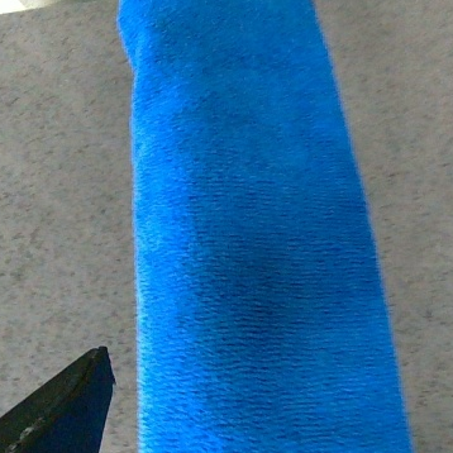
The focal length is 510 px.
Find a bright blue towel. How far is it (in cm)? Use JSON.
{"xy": [276, 448], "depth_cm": 17.0}
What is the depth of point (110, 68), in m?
0.427
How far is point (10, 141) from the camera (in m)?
0.414
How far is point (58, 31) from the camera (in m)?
0.448
